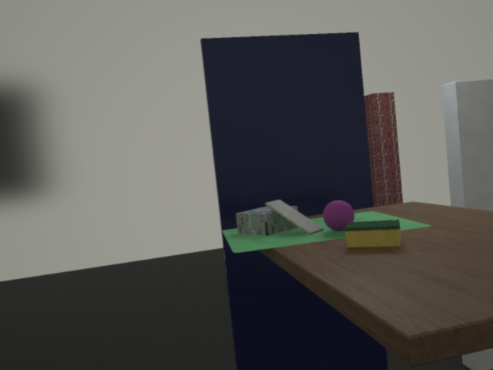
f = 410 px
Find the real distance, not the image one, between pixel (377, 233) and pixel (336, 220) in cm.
15.8
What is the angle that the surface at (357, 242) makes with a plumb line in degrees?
0
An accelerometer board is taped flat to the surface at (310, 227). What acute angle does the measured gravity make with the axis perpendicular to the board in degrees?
29
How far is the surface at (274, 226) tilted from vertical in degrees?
0
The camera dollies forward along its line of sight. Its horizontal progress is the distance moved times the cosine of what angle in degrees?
3
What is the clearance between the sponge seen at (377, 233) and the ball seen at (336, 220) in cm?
7.8
